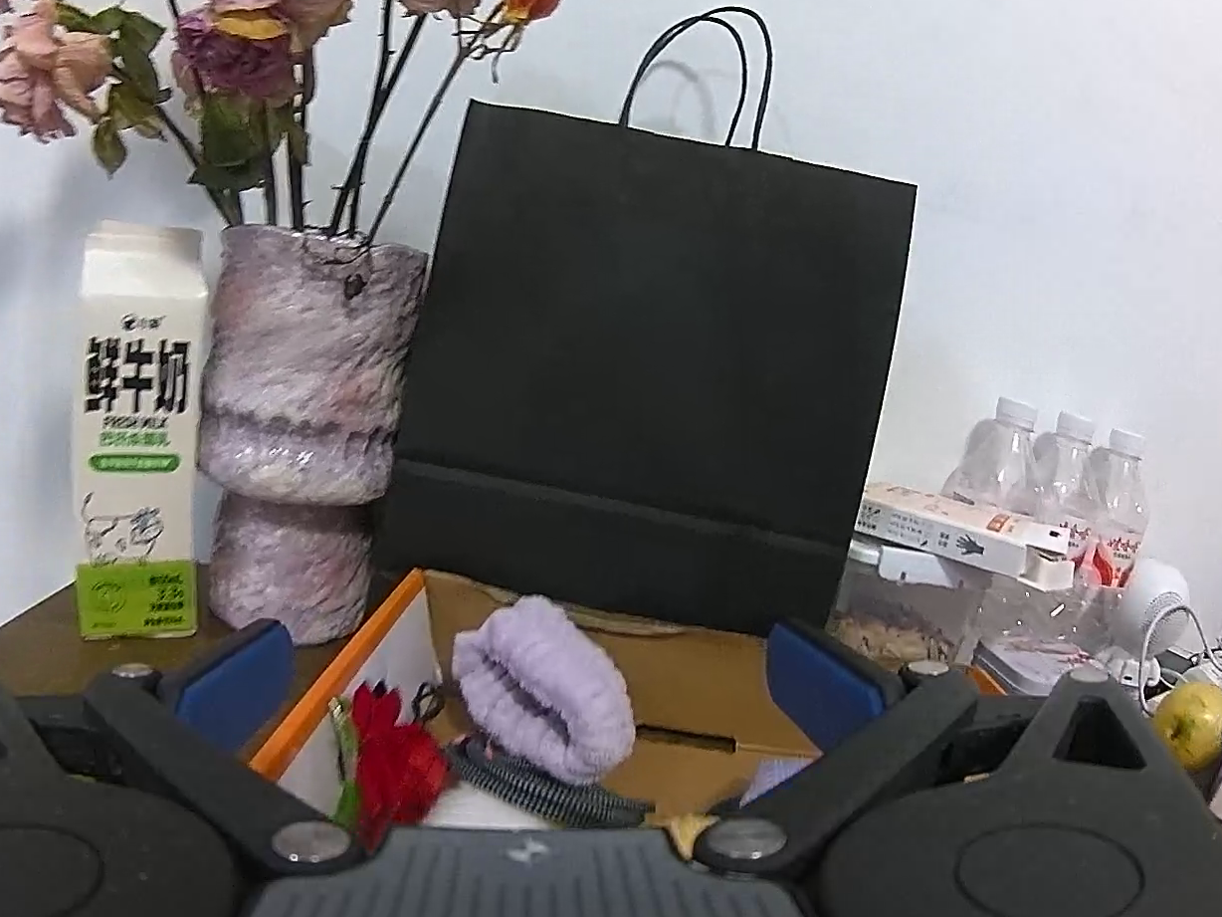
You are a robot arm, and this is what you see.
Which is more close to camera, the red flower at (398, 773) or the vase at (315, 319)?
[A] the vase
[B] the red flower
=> B
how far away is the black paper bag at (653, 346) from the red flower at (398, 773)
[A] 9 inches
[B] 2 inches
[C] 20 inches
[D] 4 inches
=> A
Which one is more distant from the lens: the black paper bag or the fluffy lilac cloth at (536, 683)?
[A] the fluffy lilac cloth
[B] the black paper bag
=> B
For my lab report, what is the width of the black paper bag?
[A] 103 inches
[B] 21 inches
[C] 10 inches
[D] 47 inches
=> C
